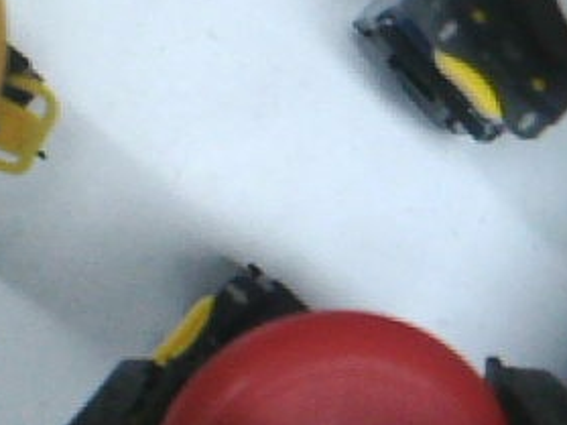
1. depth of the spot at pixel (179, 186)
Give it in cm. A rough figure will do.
17cm
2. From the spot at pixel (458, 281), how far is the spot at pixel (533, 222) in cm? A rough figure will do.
2cm
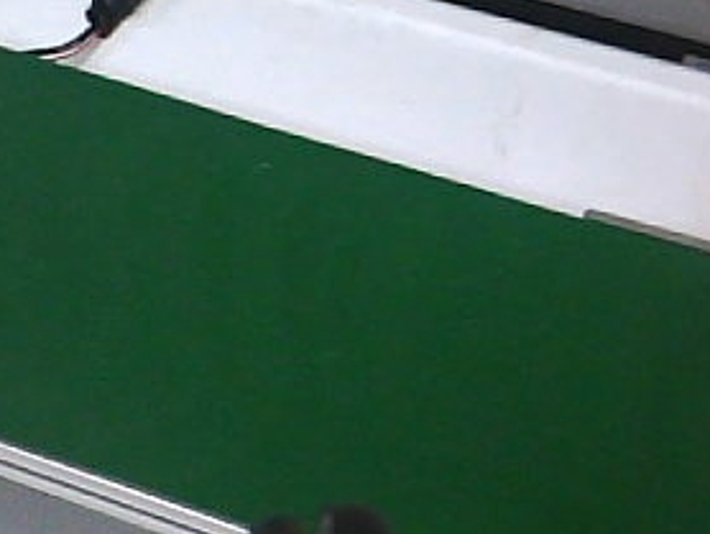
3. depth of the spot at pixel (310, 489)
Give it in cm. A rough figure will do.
36cm
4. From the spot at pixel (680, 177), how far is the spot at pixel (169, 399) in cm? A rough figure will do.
27cm
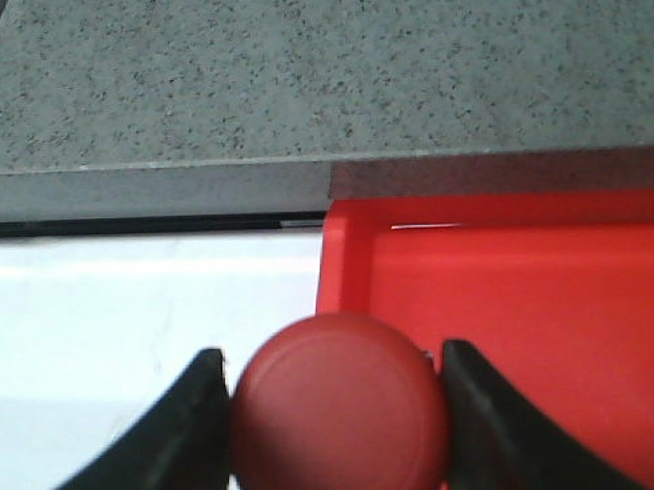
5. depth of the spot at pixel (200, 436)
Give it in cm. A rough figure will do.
9cm
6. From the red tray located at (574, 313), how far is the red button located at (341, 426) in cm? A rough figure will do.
28cm
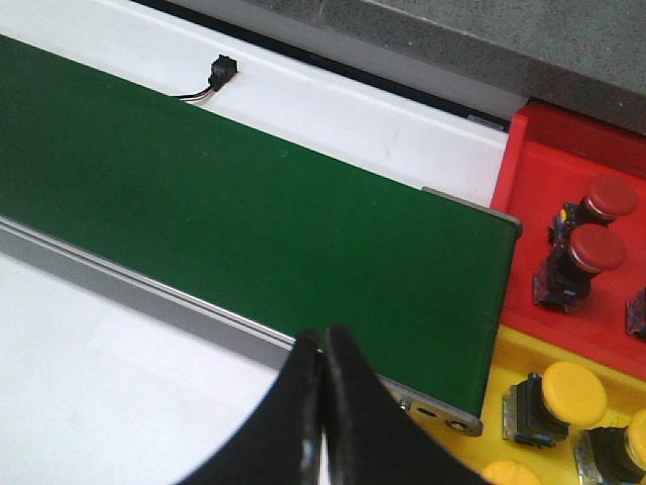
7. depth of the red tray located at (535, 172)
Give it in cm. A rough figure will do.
49cm
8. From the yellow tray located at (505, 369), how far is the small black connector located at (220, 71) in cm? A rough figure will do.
38cm
